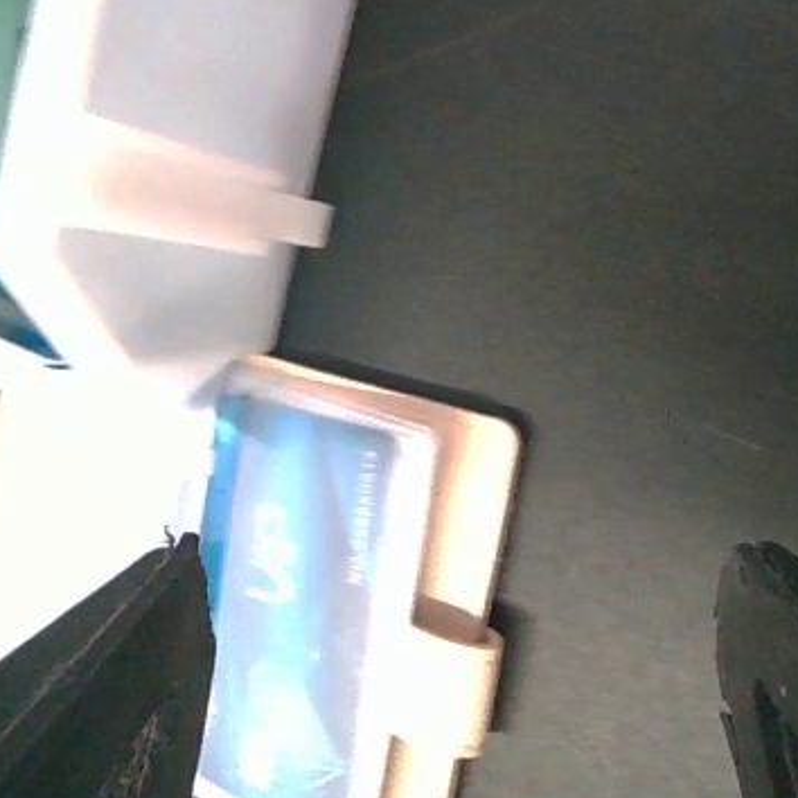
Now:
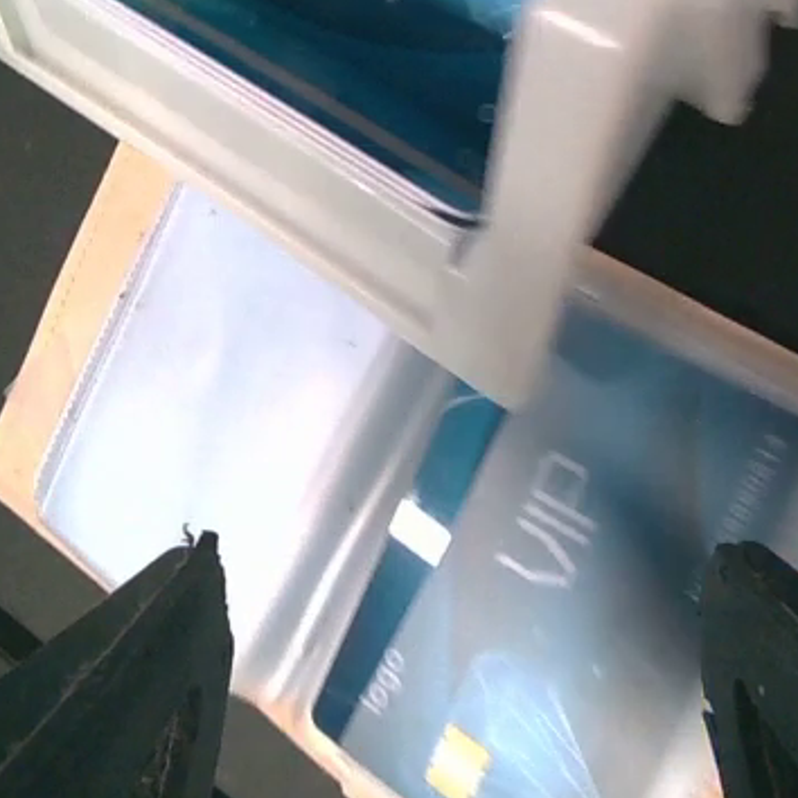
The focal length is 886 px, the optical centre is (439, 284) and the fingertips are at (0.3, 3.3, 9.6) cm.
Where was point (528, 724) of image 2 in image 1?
[289, 711]
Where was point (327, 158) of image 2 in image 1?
[9, 353]
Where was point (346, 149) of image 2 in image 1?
[9, 347]
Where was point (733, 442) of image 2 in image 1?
[350, 463]
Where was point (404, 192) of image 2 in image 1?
[34, 360]
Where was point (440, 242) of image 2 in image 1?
[62, 383]
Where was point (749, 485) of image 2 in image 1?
[363, 490]
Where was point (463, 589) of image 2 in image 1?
[233, 624]
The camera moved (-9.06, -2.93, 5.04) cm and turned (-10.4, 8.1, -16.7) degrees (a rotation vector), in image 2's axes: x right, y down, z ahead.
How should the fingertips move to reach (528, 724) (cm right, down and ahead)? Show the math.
Match in image 1: (289, 711)
Lens distortion: small
Without the rotation = (289, 711) rotated by (10.4, -8.1, 16.7) degrees = (78, 466)
Parallax in x = 78 - 528 = -450 px
Pixels from centre = 78 - 439 = -361 px
Depth = (focal length * move right - pixels from centre * move ahead) / parallax = (886 * (-9.06) - (-361) * 5.04) / (-450) = (-8027.16 - (-1819.44)) / (-450) = -6207.72 / (-450) = 13.8 cm
Right of the camera = (x - centre x) * depth / focal length = (528 - 439) * 13.8 / 886 = 1.4 cm
Down from the camera = (y - centre y) * depth / focal length = (724 - 284) * 13.8 / 886 = 6.9 cm
Offset = (right, down, depth) - fingertips = (1.4, 6.9, 13.8) - (0.3, 3.3, 9.6) = (1.1, 3.6, 4.2) cm
Between the fingers? no
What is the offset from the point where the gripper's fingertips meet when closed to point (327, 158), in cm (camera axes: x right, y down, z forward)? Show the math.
Match in image 1: (9, 353)
Lens distortion: small
Without the rotation = (9, 353) rotated by (10.4, -8.1, 16.7) degrees = (-143, 33)
Parallax in x = -143 - 327 = -470 px
Pixels from centre = -143 - 439 = -582 px
Depth = (focal length * move right - pixels from centre * move ahead) / parallax = (886 * (-9.06) - (-582) * 5.04) / (-470) = (-8027.16 - (-2933.28)) / (-470) = -5093.88 / (-470) = 10.8 cm
Right of the camera = (x - centre x) * depth / focal length = (327 - 439) * 10.8 / 886 = -1.4 cm
Down from the camera = (y - centre y) * depth / focal length = (158 - 284) * 10.8 / 886 = -1.5 cm
Offset = (right, down, depth) - fingertips = (-1.4, -1.5, 10.8) - (0.3, 3.3, 9.6) = (-1.7, -4.8, 1.2) cm
Between the fingers? no
